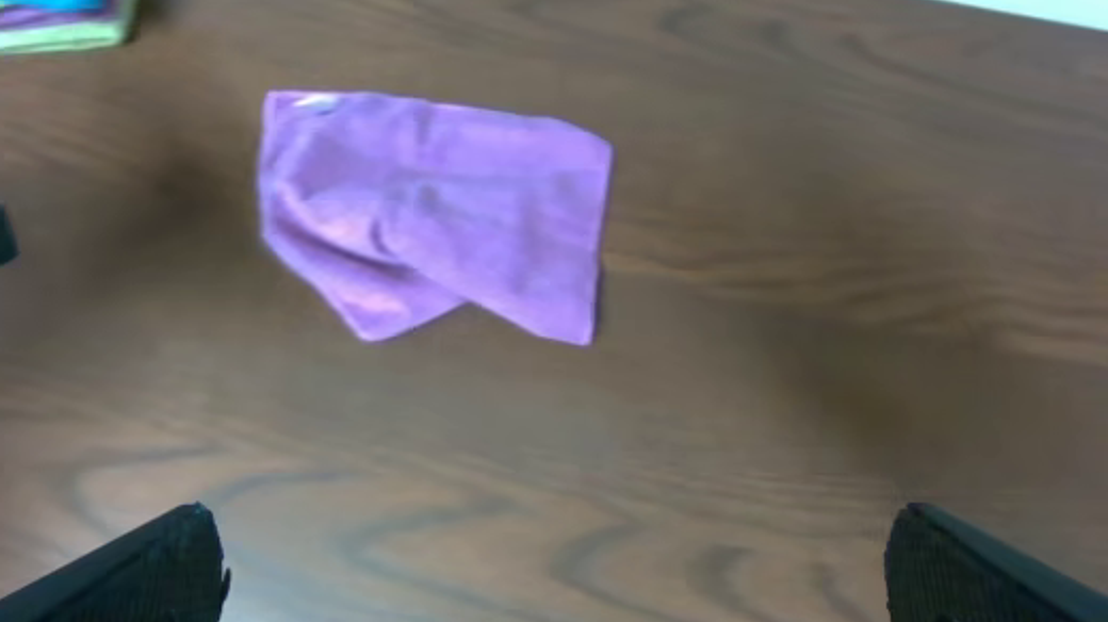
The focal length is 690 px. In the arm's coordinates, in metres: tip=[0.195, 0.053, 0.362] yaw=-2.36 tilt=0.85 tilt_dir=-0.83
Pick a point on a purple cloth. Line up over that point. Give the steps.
Purple cloth: at (433, 201)
Where the gripper would land: (516, 603)
Gap right in the image ≈ -0.066 m
Gap up in the image ≈ 0.264 m
Image right, in the arm's axes = (cos(yaw), sin(yaw)) = (cos(-2.36), sin(-2.36)) = (-0.710, -0.704)
Image up, in the arm's axes = (-sin(yaw), cos(yaw)) = (0.704, -0.710)
Move = gap right × image right + gap up × image up = -0.066 × (-0.710, -0.704) + 0.264 × (0.704, -0.710) = (0.233, -0.141) m
Goal = tip + move = (0.195, 0.053) + (0.233, -0.141) = (0.428, -0.088) m
Distance to move = √(0.233² + (-0.141)²) = 0.272 m
Lined up before the move (within 0.02 m)? 0.272 ≥ 0.02, so no
